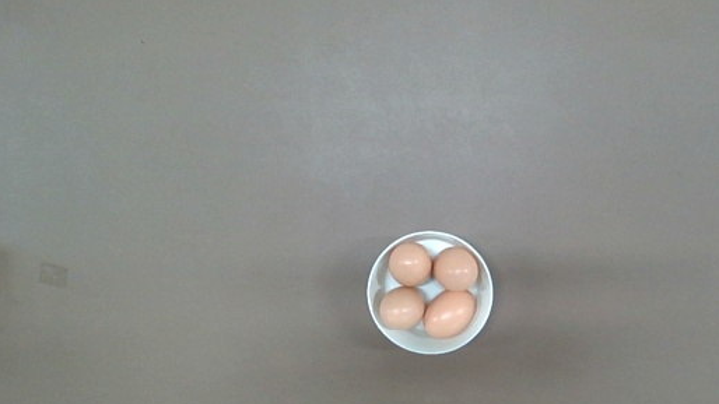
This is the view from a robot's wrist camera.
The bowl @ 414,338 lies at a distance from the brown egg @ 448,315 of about 42 millimeters.
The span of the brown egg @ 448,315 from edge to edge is 46 millimeters.
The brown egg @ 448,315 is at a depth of 512 millimeters.
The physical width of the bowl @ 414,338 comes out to 121 millimeters.
